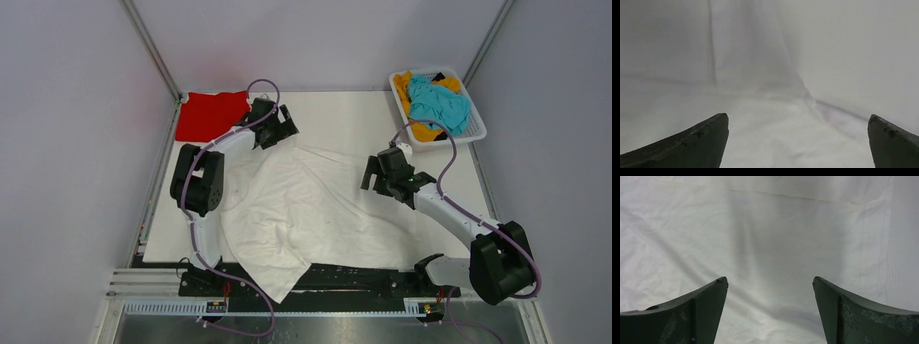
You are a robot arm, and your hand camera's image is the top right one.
<question>Along the line the hand is pointing, how far ahead of the fingertips does the cloth at (796, 164) lie? Report lengths in centimeters.</question>
<answer>1.1</answer>
